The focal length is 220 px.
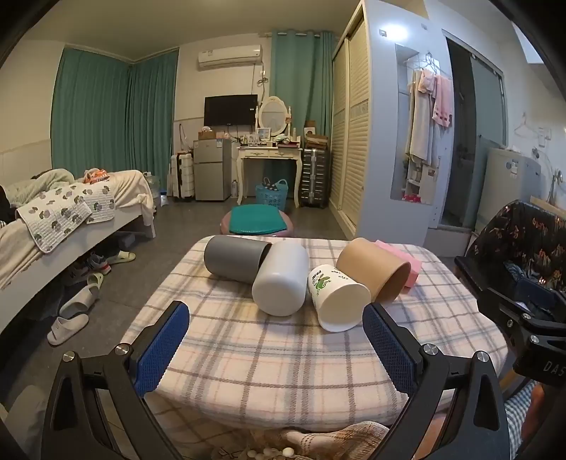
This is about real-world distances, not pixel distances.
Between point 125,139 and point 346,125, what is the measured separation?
331.7 centimetres

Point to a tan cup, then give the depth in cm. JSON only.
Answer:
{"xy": [373, 270], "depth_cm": 26.2}

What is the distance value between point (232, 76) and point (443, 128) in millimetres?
2612

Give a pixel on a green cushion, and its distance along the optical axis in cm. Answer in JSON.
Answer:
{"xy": [256, 221], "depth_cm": 73.8}

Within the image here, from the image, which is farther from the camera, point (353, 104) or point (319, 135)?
point (319, 135)

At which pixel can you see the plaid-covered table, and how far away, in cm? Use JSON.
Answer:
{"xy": [268, 357], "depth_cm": 22.2}

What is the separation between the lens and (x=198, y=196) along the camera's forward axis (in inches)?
105.27

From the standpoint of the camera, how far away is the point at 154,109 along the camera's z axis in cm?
254.7

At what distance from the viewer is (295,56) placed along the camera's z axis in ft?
6.835

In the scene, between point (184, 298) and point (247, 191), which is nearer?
point (184, 298)

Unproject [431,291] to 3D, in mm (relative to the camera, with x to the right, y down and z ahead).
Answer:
(289, 92, 322)

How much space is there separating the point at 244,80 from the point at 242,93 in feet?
0.673

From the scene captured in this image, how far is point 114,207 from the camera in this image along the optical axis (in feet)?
3.627

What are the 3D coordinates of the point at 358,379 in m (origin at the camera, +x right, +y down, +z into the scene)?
(0.089, 0.148, 0.188)

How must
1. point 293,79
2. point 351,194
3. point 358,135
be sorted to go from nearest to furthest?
1. point 358,135
2. point 351,194
3. point 293,79

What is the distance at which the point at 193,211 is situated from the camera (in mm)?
2367

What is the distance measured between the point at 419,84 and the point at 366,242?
1.468 meters

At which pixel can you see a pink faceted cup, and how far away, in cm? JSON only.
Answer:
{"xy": [407, 267], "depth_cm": 27.3}

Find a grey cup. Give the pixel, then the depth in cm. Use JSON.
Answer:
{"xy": [235, 259], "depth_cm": 32.4}

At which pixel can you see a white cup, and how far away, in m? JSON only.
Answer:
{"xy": [281, 281], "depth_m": 0.260}

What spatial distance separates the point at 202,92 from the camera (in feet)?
7.918

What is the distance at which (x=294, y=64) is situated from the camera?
2.147 m

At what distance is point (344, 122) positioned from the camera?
1819 millimetres
